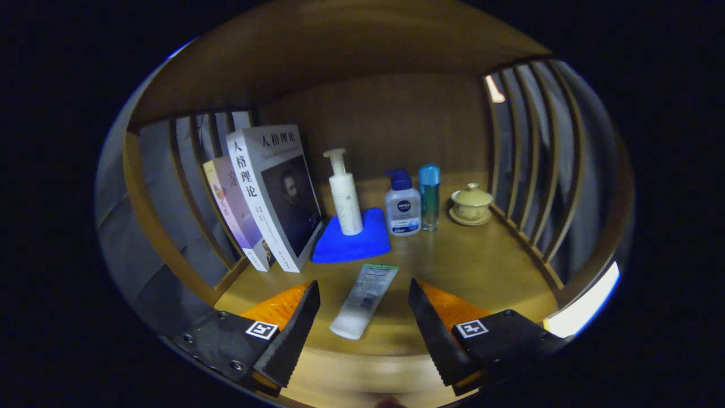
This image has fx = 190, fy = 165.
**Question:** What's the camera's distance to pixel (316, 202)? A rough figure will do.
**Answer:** It's about 37 centimetres away.

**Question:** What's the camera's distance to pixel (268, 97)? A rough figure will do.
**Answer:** It's about 27 centimetres away.

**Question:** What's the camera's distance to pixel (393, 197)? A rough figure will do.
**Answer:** It's about 27 centimetres away.

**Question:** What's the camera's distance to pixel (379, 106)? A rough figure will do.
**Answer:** It's about 29 centimetres away.

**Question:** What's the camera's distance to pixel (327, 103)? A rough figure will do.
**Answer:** It's about 30 centimetres away.

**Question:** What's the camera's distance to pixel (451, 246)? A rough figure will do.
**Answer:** It's about 27 centimetres away.

